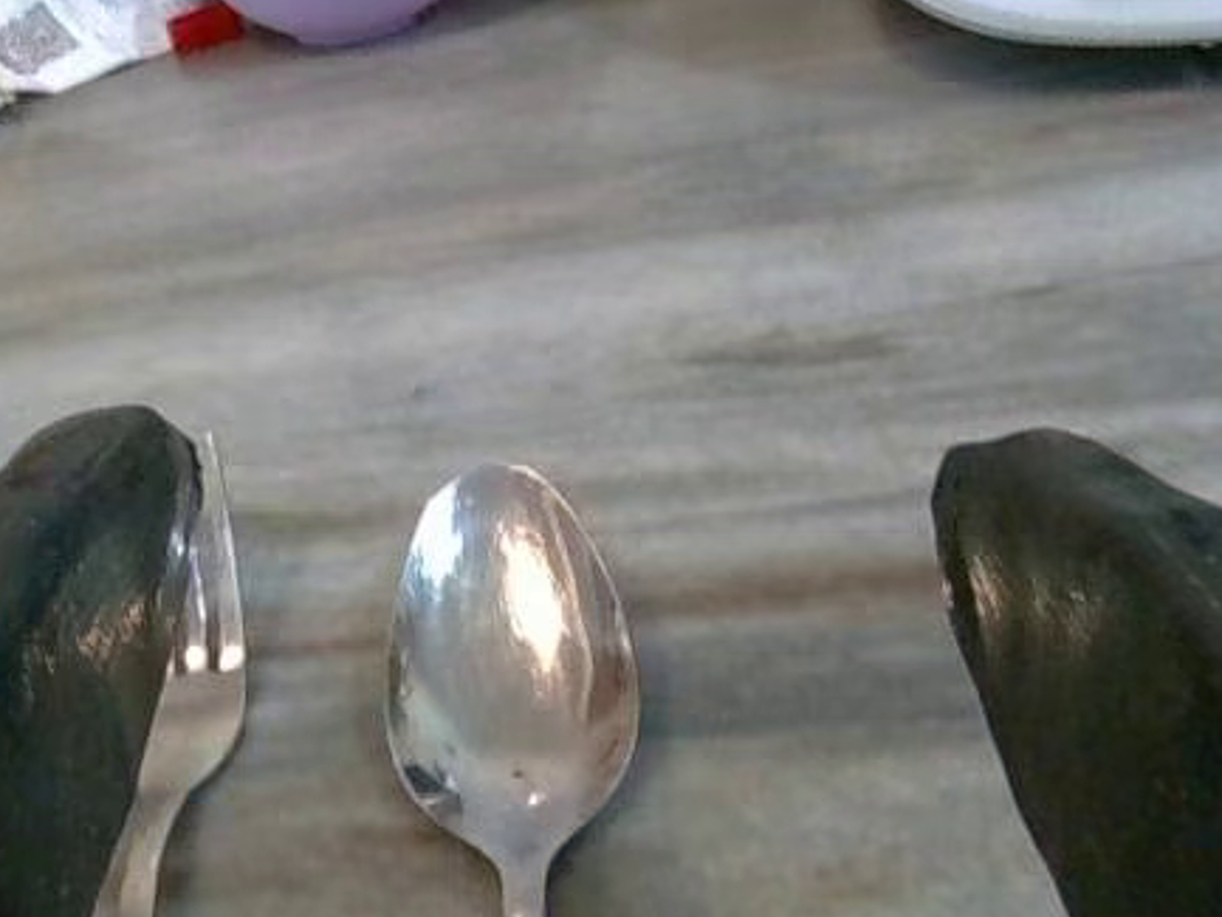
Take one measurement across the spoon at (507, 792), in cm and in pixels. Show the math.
Physical span ≈ 3.0 cm
Endpoints: (407, 792), (613, 792)
Span in the image = 613 − 407 = 206 px
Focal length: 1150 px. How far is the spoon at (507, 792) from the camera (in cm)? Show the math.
Depth = focal length × physical span / span in the image = 1150 × 3.0 / 206 = 16.7 cm
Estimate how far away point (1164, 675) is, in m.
0.070
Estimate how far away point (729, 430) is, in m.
0.233
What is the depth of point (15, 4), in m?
0.515
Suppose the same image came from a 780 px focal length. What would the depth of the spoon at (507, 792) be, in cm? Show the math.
Depth = focal length × physical span / span in the image = 780 × 3.0 / 206 = 11.4 cm
